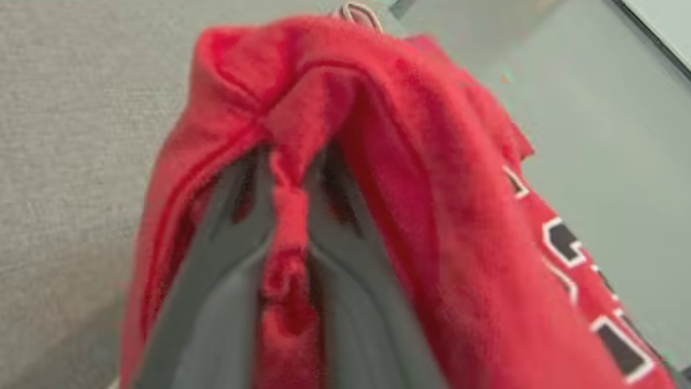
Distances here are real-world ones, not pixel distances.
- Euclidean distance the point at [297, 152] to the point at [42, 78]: 22.7 centimeters
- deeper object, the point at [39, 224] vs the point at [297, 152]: The point at [39, 224]
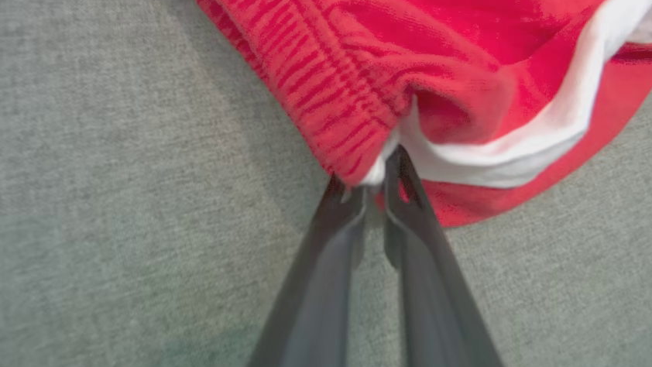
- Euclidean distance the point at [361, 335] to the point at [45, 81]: 11.3 centimeters
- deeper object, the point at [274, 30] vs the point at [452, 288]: The point at [274, 30]
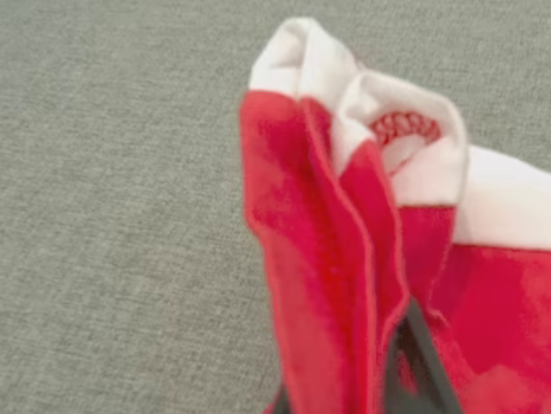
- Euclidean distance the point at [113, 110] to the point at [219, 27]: 5.7 centimeters
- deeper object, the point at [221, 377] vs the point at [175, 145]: The point at [175, 145]
